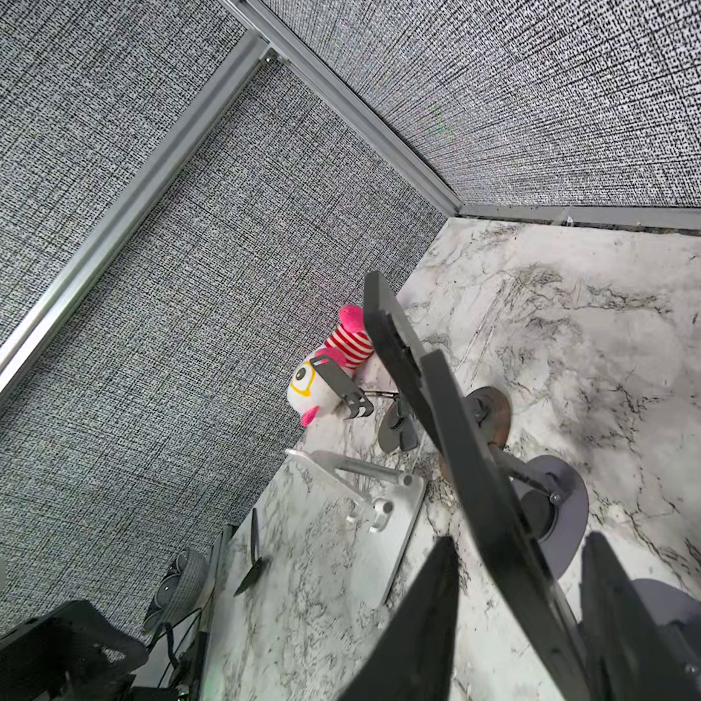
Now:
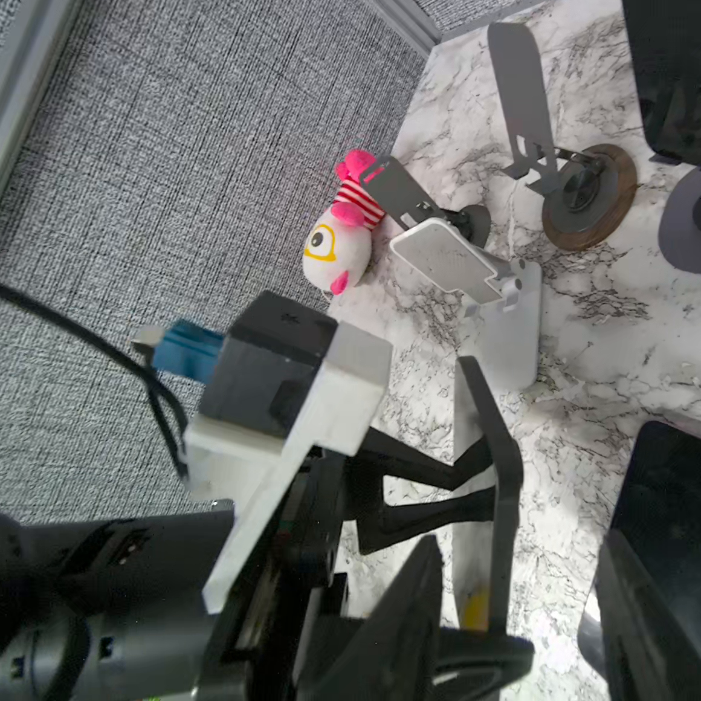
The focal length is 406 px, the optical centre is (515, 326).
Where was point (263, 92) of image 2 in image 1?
[300, 239]
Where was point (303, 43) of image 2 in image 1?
[342, 205]
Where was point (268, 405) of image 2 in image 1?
moved
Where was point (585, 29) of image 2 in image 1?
[528, 266]
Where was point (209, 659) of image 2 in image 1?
moved
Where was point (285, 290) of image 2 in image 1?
[282, 396]
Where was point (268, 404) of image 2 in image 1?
moved
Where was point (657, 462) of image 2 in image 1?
out of view
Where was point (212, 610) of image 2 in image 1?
out of view
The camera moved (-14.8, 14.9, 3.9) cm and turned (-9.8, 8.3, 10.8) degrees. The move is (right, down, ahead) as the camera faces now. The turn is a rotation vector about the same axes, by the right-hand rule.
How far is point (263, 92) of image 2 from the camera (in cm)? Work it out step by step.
Same point in image 1: (300, 239)
Lens distortion: small, but non-square pixels can throw off triangulation
Depth ≈ 60.9 cm
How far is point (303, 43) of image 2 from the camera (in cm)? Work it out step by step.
Same point in image 1: (342, 205)
Lens distortion: small, but non-square pixels can throw off triangulation
Depth ≈ 62.8 cm
